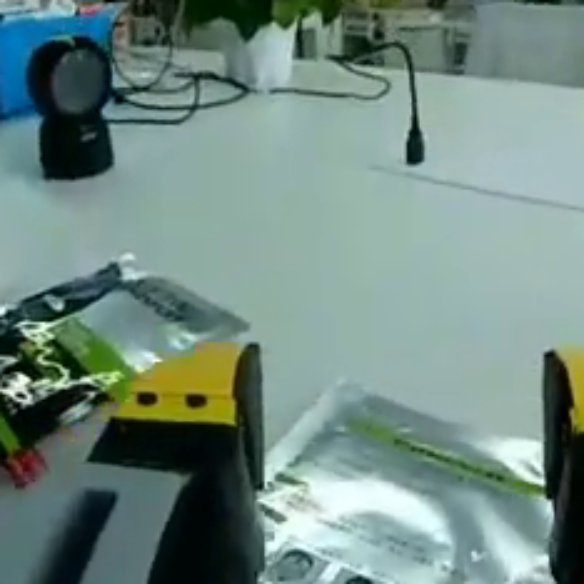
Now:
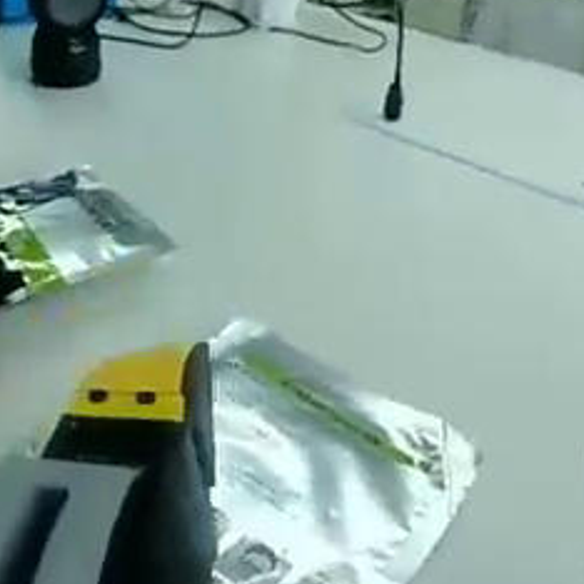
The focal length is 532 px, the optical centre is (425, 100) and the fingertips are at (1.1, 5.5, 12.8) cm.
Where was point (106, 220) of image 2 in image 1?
[166, 309]
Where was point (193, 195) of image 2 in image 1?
[238, 268]
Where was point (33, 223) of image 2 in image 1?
[90, 323]
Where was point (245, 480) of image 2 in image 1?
[387, 543]
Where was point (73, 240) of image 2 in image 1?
[138, 335]
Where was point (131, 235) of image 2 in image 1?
[198, 321]
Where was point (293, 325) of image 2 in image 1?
[391, 383]
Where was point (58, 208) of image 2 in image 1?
[111, 303]
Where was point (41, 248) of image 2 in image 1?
[106, 348]
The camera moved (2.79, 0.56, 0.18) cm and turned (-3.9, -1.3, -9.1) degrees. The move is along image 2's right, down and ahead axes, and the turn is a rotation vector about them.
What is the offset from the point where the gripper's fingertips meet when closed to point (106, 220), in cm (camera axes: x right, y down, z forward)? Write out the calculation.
Match in image 1: (166, 309)
Lens distortion: too large to triangulate
Depth by eye ≈ 23.5 cm
Right of the camera ≈ -16.7 cm
Down from the camera ≈ 6.3 cm
Offset = (right, down, depth) − fingertips = (-16.7, 6.3, 23.5) − (1.1, 5.5, 12.8) = (-17.8, 0.8, 10.7) cm
Is that point where the fingertips would close? no
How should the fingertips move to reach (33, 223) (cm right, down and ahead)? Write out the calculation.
Match in image 1: (90, 323)
Lens distortion: too large to triangulate
Depth by eye ≈ 21.3 cm
Right of the camera ≈ -20.2 cm
Down from the camera ≈ 6.3 cm
Offset = (right, down, depth) − fingertips = (-20.2, 6.3, 21.3) − (1.1, 5.5, 12.8) = (-21.3, 0.8, 8.5) cm
Is that point where the fingertips would close? no
